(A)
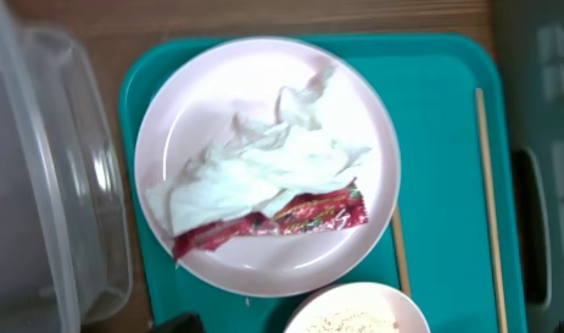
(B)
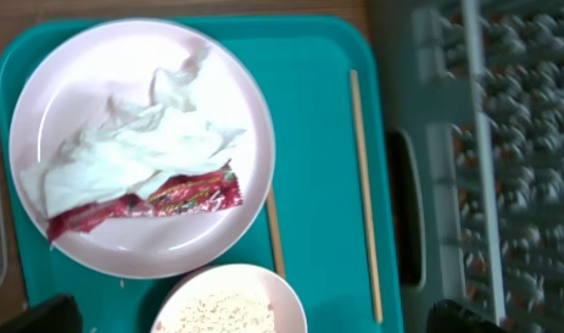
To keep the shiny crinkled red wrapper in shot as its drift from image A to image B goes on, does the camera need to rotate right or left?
left
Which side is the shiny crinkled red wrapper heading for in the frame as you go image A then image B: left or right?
left
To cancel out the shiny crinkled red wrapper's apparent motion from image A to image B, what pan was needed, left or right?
left
